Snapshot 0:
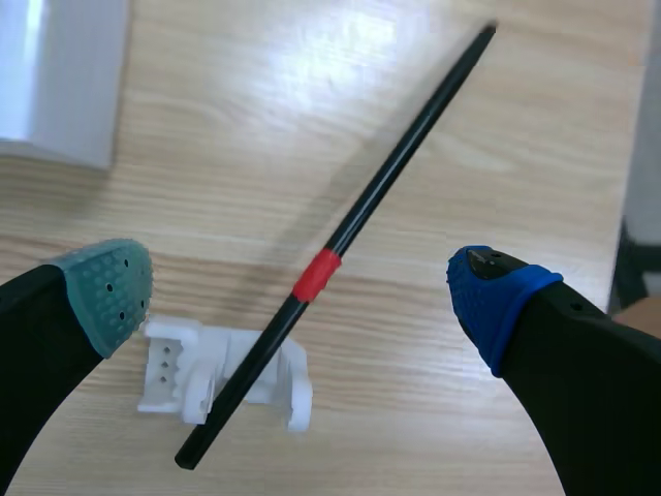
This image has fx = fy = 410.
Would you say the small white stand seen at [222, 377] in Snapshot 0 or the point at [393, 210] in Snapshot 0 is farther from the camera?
point at [393, 210] in Snapshot 0
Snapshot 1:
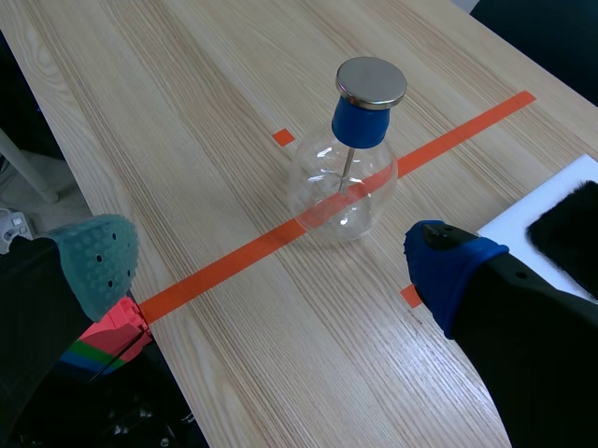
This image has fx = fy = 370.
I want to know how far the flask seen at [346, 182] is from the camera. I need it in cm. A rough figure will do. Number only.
28
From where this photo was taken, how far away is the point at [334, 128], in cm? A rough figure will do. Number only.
26
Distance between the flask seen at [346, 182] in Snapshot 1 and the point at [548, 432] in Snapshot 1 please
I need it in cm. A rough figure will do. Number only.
22
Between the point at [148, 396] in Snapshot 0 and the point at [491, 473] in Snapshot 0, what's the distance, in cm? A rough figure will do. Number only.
23
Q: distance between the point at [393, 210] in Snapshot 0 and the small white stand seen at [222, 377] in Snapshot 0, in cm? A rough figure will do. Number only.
14
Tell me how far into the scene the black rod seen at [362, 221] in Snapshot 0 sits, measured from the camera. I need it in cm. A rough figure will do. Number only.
22
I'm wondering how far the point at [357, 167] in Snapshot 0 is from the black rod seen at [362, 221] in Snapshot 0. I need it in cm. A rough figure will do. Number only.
4
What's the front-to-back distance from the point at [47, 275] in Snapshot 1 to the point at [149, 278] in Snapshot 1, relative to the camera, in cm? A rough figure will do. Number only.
24
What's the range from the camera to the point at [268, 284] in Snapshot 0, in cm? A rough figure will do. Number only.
24
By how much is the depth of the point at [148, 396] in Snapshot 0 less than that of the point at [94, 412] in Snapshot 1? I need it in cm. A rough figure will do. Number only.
19
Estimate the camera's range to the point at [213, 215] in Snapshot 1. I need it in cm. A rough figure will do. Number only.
35
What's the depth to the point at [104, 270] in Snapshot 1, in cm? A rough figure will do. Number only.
10
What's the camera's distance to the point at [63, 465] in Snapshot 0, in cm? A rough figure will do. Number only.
22
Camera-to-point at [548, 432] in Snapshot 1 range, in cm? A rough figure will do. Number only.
7
